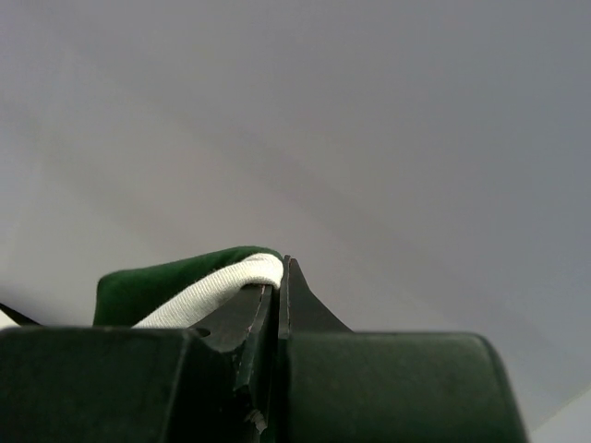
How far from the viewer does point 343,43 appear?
412 mm

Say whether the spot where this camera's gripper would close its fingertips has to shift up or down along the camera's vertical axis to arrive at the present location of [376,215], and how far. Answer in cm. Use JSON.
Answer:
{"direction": "up", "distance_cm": 3.1}

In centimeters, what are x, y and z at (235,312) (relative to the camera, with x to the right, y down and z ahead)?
(-1.5, 2.1, 8.9)

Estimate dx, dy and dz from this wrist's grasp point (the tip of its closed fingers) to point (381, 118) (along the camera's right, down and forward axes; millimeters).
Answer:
(106, -143, 271)

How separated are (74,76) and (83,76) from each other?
0.057ft

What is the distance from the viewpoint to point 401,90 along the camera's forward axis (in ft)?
1.33

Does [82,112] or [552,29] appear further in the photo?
[82,112]

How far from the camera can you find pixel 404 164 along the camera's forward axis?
16.70 inches

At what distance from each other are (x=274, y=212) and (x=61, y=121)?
38.5cm

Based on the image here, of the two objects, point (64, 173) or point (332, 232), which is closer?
point (332, 232)

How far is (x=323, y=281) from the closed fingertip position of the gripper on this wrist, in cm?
35.3

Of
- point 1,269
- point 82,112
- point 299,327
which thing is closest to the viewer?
point 299,327

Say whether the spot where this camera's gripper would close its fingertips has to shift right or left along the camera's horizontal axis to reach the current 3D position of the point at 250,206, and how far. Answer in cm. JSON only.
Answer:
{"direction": "left", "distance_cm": 5.6}

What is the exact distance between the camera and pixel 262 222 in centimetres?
50.5

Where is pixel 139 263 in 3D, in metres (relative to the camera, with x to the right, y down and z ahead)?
(-0.259, 0.061, 0.597)

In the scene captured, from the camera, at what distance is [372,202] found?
447 millimetres

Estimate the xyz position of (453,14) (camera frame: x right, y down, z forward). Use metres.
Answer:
(0.163, -0.220, 0.370)

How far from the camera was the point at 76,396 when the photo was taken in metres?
0.03

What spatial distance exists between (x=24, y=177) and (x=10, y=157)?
41 mm

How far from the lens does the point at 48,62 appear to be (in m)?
0.55

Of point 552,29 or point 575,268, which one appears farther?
point 575,268

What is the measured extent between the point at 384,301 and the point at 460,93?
263 mm

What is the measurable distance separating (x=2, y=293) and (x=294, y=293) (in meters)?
0.85

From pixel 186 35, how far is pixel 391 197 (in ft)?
1.12

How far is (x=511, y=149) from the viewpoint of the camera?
0.38m

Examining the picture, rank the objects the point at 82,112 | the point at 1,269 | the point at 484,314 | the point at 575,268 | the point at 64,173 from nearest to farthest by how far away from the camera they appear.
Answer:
the point at 575,268, the point at 484,314, the point at 82,112, the point at 64,173, the point at 1,269

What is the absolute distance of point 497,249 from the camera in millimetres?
412
